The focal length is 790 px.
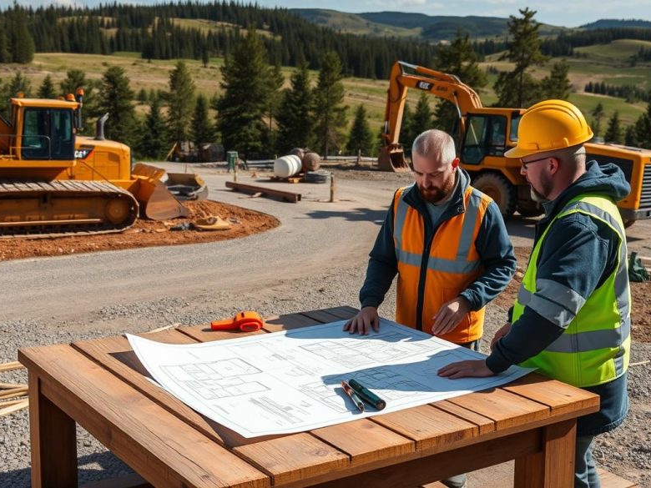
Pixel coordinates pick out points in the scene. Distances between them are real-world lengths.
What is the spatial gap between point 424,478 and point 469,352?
0.85 meters

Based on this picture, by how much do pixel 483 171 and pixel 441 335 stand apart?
15671mm

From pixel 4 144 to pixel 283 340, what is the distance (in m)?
14.6

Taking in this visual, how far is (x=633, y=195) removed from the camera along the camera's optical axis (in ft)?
56.0

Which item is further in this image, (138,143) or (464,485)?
(138,143)

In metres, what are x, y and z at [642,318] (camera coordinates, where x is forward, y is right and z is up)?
(10.35, 4.16, -0.97)

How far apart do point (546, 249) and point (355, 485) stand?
1.18 m

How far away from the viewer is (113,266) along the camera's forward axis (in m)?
13.2

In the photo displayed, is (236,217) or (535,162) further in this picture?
(236,217)

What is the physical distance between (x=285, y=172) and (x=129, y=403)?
2671 centimetres

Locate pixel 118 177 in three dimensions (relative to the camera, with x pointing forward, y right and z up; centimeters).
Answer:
(1833, -479, 155)

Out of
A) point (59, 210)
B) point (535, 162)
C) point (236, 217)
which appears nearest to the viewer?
point (535, 162)

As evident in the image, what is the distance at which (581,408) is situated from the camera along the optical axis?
2882 millimetres

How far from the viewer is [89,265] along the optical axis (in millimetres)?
13263

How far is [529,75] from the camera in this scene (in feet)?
169

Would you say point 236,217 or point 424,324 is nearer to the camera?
point 424,324

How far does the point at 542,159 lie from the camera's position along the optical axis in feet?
10.2

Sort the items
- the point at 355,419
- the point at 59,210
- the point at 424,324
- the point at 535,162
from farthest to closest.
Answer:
the point at 59,210 > the point at 424,324 > the point at 535,162 > the point at 355,419

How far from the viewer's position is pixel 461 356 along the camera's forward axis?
3.35m

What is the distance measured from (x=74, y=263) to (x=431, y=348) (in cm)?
1106

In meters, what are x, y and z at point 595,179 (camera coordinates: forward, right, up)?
(3.06, 1.05, 0.25)

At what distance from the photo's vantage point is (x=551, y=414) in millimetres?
2787

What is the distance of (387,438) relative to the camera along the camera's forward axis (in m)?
2.49
